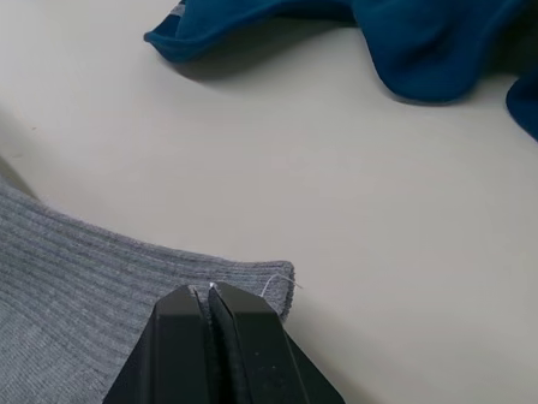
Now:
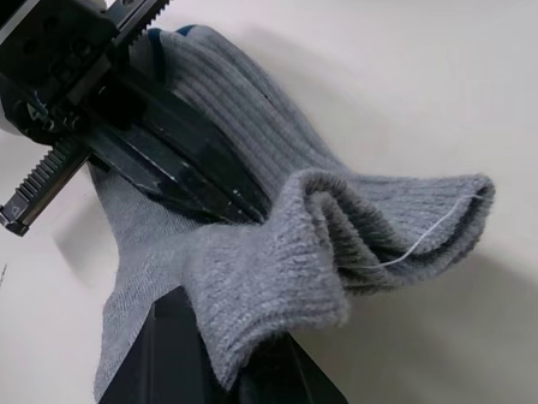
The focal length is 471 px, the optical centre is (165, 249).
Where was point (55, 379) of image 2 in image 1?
out of view
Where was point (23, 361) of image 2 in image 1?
out of view
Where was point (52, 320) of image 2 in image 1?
out of view
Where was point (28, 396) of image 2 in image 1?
out of view
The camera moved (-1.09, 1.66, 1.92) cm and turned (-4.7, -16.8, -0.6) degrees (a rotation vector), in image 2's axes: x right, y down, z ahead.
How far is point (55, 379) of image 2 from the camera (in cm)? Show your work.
Same point in image 1: out of view, so can't triangulate
Depth by eye ≈ 17.3 cm
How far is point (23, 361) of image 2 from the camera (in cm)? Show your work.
Same point in image 1: out of view, so can't triangulate
Depth by eye ≈ 18.6 cm
